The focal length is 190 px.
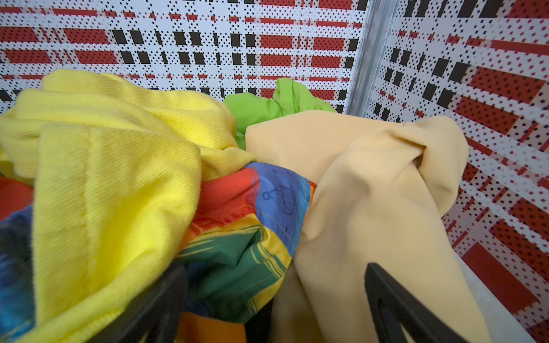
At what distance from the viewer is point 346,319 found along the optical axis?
12.0 cm

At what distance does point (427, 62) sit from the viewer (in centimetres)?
30.5

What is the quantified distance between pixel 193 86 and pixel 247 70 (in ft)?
0.419

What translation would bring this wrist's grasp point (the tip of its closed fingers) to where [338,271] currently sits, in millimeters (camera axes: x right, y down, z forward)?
(44, 18, 41)

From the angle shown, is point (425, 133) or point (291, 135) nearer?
point (425, 133)

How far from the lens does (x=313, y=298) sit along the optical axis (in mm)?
143

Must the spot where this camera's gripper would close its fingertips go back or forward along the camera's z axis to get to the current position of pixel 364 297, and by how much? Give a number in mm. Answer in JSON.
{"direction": "forward", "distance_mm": 22}

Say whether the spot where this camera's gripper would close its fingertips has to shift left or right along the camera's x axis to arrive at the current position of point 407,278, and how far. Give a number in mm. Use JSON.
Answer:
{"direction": "right", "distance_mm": 76}

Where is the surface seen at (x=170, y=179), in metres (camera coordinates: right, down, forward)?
(-0.050, 0.005, 0.089)

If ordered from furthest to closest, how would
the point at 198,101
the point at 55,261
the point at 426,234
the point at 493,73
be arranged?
the point at 493,73
the point at 198,101
the point at 426,234
the point at 55,261

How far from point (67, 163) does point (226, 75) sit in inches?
16.43

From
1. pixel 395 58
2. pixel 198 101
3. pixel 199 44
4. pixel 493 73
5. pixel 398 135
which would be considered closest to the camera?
pixel 398 135

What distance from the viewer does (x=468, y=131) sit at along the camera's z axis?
25.4cm

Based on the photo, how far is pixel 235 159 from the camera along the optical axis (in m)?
0.161

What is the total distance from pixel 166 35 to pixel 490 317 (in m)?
0.597

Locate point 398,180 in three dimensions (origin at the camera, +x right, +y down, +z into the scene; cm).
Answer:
(9.4, 0.9, 14.9)

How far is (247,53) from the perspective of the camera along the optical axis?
0.413 metres

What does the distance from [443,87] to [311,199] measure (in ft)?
0.903

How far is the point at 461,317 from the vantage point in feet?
0.339

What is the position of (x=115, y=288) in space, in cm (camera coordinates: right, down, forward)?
(-5.5, 3.9, 6.5)

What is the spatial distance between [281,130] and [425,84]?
10.01 inches

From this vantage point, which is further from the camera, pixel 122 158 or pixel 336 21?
pixel 336 21

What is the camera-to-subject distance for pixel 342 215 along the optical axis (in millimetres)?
149

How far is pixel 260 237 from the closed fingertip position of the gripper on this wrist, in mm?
34

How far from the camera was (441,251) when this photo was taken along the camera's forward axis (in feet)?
0.388

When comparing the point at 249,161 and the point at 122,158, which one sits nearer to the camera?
the point at 122,158

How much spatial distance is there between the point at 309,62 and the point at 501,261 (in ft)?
1.412
